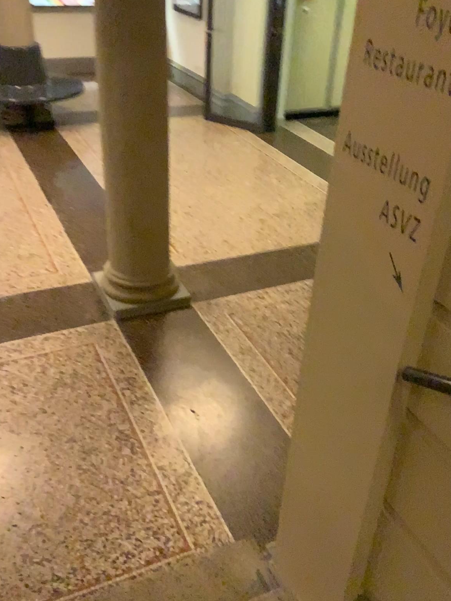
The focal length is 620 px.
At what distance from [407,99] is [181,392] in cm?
246

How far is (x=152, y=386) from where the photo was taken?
135 inches

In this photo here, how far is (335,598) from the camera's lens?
1806mm

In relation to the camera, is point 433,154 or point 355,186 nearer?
point 433,154

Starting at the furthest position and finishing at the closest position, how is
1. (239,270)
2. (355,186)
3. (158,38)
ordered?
1. (239,270)
2. (158,38)
3. (355,186)

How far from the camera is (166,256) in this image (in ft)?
13.5

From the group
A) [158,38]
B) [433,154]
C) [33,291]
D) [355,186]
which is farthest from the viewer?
[33,291]

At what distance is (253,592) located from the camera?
214 centimetres

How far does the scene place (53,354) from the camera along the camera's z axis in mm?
3645

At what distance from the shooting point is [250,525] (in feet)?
8.69

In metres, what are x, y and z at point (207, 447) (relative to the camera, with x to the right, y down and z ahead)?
(-0.09, 0.73, 3.06)

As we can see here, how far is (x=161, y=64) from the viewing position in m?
3.38

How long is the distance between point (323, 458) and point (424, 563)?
0.38m

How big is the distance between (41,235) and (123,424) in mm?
2116

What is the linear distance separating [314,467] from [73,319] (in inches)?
98.3

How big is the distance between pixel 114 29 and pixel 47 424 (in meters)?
2.07

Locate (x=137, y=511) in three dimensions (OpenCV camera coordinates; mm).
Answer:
(-383, 922, 2703)

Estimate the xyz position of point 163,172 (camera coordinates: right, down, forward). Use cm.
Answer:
(-37, -78, 375)

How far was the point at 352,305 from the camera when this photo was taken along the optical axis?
147 centimetres

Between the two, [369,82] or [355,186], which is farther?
[355,186]

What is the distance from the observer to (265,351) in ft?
12.2

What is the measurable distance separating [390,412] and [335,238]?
43 centimetres

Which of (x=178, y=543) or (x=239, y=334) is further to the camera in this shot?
(x=239, y=334)
